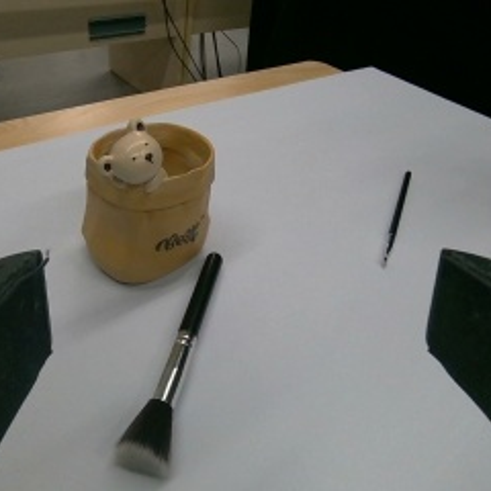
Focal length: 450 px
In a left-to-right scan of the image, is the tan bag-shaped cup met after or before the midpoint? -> Before
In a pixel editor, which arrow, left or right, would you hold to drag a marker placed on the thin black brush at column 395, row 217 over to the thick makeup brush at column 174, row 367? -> Left
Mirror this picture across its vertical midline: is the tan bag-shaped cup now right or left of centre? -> Right
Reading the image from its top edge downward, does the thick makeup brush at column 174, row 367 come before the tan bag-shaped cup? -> No
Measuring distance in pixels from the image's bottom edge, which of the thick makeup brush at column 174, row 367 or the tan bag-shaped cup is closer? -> The thick makeup brush
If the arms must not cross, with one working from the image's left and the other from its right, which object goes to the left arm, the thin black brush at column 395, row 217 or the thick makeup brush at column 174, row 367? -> The thick makeup brush
